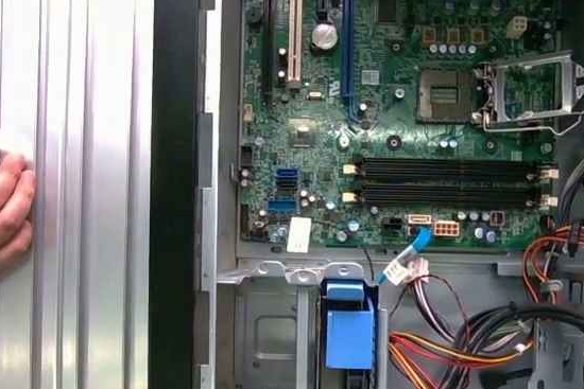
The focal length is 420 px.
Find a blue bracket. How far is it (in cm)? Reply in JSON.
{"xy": [348, 326], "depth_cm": 18.8}
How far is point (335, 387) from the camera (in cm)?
19.3
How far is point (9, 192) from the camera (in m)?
0.324
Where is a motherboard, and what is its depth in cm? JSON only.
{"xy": [375, 138], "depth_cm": 32.6}
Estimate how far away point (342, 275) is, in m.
0.187
